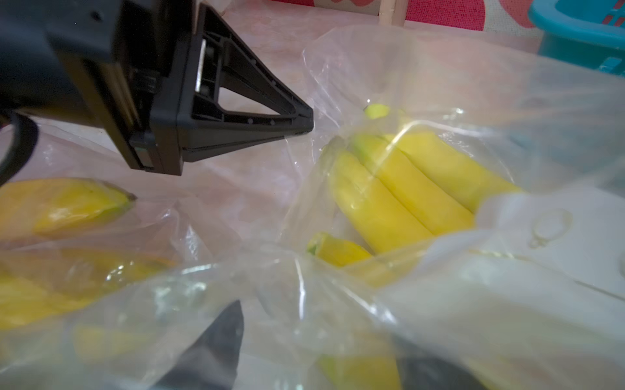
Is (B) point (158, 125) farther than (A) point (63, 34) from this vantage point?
Yes

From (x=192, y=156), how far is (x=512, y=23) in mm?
495

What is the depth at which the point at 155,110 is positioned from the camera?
8.1cm

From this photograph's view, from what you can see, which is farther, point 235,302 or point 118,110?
point 235,302

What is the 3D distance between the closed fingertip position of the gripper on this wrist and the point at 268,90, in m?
0.114

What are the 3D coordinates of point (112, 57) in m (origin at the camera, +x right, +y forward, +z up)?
(-0.058, 0.062, 0.035)

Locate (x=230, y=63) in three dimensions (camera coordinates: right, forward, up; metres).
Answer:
(-0.044, 0.114, 0.061)

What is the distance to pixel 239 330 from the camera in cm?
9.2

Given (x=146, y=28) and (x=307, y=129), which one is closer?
(x=146, y=28)

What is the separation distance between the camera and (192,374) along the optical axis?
0.061 m

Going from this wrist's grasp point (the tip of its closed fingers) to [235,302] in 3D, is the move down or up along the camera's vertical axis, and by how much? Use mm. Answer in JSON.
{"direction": "down", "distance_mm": 25}

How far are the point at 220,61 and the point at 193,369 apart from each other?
0.114 metres

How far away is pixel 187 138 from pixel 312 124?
3.00 inches

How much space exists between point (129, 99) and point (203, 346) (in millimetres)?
81

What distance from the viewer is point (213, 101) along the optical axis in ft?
0.319

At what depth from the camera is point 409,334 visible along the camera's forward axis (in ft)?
0.261

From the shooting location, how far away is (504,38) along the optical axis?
1.111 ft

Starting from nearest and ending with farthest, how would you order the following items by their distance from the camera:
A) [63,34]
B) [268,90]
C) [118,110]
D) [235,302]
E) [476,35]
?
[63,34]
[118,110]
[268,90]
[235,302]
[476,35]

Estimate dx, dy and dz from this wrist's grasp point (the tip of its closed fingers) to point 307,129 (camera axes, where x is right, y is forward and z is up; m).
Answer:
(-0.005, 0.048, 0.087)

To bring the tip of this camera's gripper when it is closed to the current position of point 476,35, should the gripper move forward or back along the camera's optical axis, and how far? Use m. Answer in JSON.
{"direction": "forward", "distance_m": 0.254}

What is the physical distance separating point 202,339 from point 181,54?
0.326 feet

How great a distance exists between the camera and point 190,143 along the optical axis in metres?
0.096

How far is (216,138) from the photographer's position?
0.333 ft

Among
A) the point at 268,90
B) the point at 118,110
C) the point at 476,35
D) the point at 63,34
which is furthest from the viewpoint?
the point at 476,35

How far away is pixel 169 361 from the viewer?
119mm

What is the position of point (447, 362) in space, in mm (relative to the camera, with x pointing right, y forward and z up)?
(38, 63, -47)
